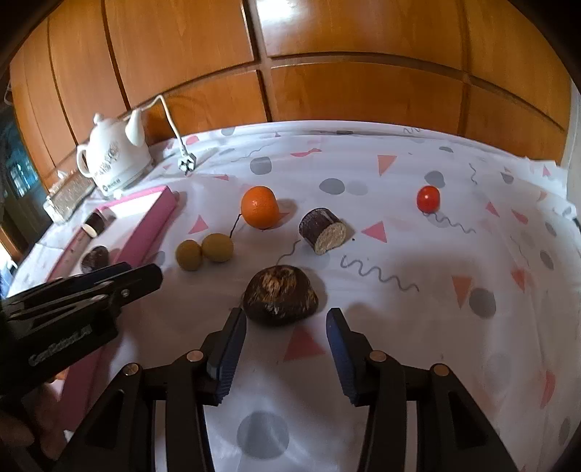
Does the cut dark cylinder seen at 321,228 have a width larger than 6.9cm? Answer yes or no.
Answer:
no
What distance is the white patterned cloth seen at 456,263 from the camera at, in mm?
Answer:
~160mm
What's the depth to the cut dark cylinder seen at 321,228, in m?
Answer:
~0.173m
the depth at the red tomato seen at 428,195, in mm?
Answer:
~195mm
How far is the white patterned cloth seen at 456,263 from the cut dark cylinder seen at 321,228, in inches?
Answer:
~5.2in
